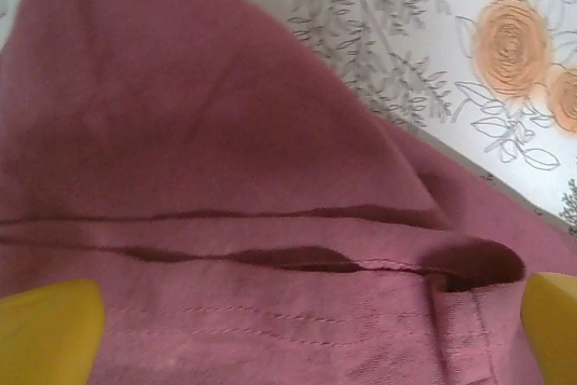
To reach the maroon cloth at (156, 147), the leaf-printed desk covering at (476, 7) would have to move horizontally in the image, toward the left.
the maroon cloth at (156, 147) is the destination; in depth from the camera, the leaf-printed desk covering at (476, 7) goes closer
Looking at the image, the maroon cloth at (156, 147) is positioned relative to the leaf-printed desk covering at (476, 7) in this vertical direction: down.
